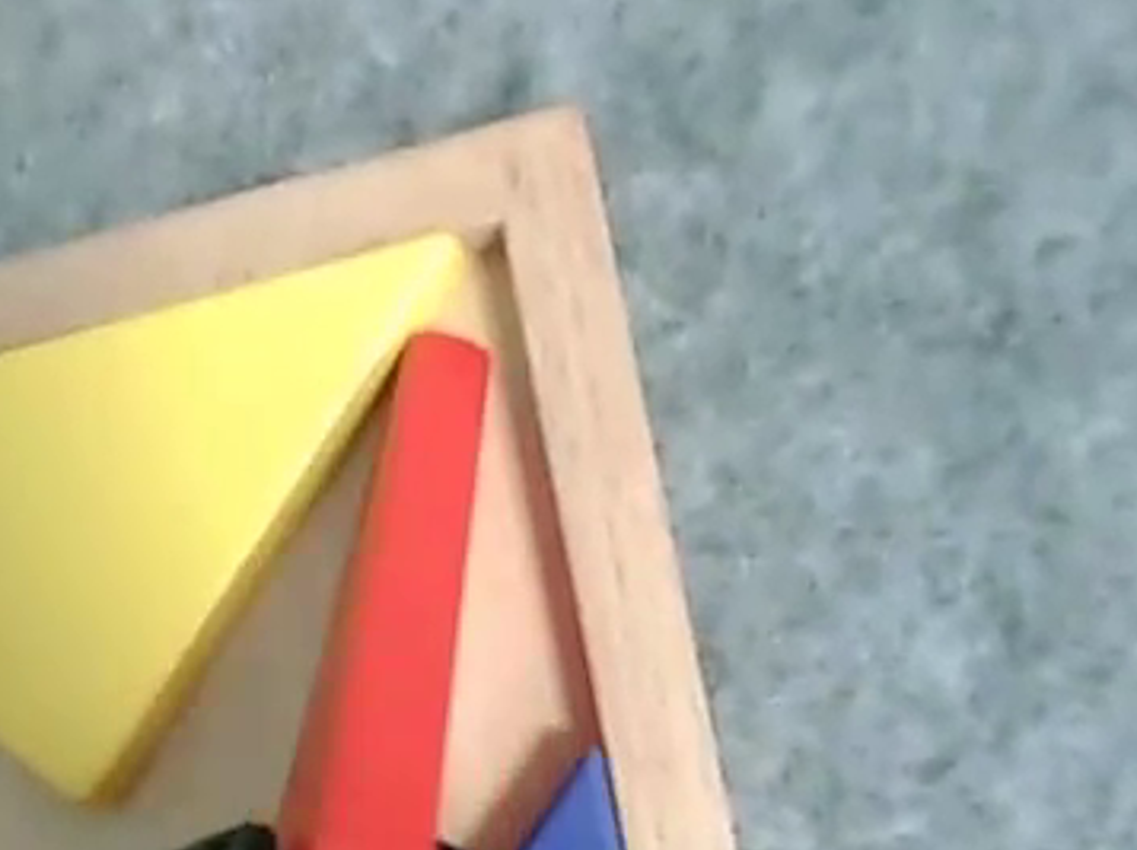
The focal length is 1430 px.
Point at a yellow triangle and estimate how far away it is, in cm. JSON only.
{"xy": [42, 523], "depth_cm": 15.3}
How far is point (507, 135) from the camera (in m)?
0.149
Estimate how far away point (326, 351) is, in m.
0.148
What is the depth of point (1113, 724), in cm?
13.5
